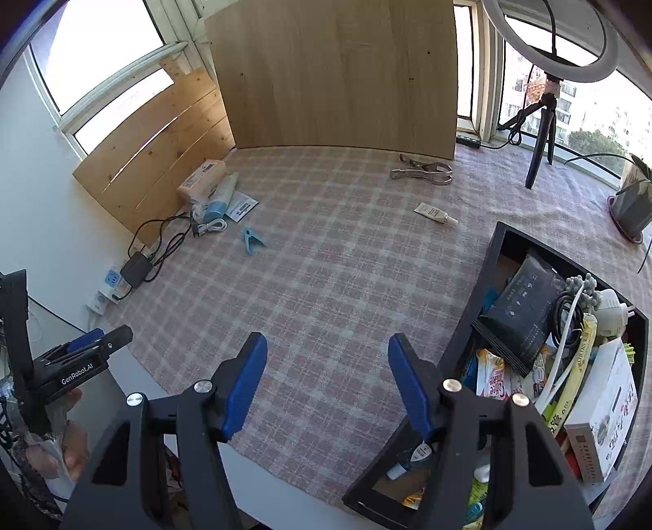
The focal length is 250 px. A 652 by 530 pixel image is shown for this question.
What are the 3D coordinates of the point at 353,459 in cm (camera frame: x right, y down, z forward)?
(2.7, 19.0, 20.2)

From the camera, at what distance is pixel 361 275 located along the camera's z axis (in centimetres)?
31.1

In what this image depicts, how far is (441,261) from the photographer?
0.294 m

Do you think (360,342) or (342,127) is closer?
(360,342)

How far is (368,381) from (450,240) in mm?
209

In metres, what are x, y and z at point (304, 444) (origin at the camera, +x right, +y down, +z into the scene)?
(-0.024, 0.184, 0.220)

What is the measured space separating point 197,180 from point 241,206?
14.2cm

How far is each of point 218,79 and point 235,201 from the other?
35.6 centimetres

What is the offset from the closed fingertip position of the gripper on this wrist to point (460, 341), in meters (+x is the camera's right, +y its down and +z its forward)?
(0.119, 0.025, 0.067)

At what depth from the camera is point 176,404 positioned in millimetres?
65

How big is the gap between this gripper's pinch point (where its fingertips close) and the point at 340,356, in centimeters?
14.7

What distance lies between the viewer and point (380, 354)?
0.256 meters

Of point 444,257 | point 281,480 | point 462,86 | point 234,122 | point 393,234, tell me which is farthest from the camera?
point 234,122

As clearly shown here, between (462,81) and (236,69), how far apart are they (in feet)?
1.647

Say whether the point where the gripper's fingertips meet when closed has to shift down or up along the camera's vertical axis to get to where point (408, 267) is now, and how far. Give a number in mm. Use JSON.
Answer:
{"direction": "up", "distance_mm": 42}

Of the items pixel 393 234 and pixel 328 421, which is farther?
pixel 393 234

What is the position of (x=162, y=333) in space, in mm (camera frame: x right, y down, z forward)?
(-269, 101, 337)

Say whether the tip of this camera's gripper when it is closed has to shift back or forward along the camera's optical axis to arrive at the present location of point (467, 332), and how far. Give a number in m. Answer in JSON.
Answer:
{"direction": "forward", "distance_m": 0.069}

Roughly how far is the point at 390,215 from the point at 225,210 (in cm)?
29.5

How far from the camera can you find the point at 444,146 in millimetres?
373

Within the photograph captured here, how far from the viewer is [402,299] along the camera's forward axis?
0.925ft

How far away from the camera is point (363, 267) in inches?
12.46

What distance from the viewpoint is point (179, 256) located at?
420 millimetres

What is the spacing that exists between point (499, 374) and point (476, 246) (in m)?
0.182

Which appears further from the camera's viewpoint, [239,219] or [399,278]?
[239,219]

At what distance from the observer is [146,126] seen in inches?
15.41

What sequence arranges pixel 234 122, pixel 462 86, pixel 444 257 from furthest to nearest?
pixel 234 122 > pixel 462 86 > pixel 444 257
